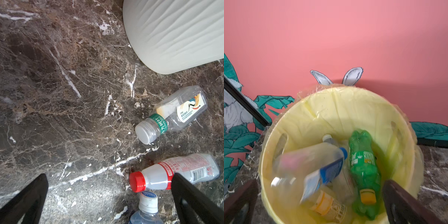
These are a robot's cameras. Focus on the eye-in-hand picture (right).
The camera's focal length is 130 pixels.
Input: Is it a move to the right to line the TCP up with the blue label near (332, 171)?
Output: Yes.
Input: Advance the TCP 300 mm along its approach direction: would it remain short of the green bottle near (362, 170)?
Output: No.
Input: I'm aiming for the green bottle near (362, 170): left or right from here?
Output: right
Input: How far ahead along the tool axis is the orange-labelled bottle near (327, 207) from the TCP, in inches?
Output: 3.2
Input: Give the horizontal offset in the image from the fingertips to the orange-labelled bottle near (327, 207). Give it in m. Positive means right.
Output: +0.019
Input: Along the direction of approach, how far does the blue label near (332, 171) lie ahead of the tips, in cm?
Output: 12.3
